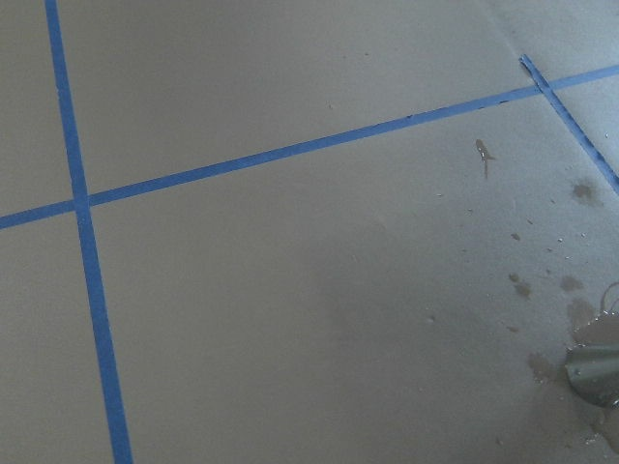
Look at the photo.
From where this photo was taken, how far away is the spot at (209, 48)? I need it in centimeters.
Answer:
39.9
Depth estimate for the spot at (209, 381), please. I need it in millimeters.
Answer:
279
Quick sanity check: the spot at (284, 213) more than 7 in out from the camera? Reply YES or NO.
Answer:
YES
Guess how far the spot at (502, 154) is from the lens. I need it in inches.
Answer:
14.6
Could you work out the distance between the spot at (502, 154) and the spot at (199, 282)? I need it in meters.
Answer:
0.262
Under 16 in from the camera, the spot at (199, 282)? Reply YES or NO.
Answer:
YES
